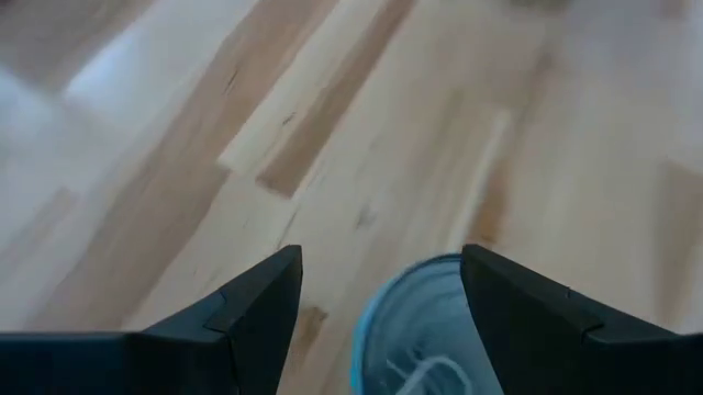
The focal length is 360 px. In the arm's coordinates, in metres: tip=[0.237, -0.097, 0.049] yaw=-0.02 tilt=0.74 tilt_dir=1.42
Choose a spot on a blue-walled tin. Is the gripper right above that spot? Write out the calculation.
Blue-walled tin: at (385, 330)
Spot straight below the gripper: (359, 291)
Gap right in the image ≈ 0.010 m
Gap up in the image ≈ -0.018 m
Image right, in the arm's axes = (cos(yaw), sin(yaw)) = (cos(-0.02), sin(-0.02)) = (1.000, -0.020)
Image up, in the arm's axes = (-sin(yaw), cos(yaw)) = (0.020, 1.000)
Move = gap right × image right + gap up × image up = 0.010 × (1.000, -0.020) + (-0.018) × (0.020, 1.000) = (0.010, -0.018) m
Target = tip + move = (0.237, -0.097) + (0.010, -0.018) = (0.247, -0.115) m
Length of the move = √(0.010² + (-0.018)²) = 0.021 m
Lined up (within 0.02 m)? 0.021 ≥ 0.02, so no
